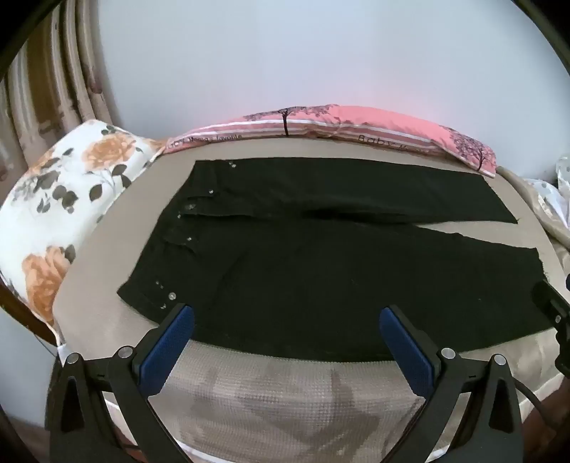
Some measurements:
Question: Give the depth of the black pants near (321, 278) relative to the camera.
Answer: 10.3 inches

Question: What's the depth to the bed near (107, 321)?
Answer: 8.9 inches

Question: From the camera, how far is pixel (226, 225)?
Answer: 12.8 inches

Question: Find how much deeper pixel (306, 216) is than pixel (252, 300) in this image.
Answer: 3.2 inches

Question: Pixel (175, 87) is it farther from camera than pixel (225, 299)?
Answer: yes

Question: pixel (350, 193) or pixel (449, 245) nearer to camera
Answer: pixel (449, 245)

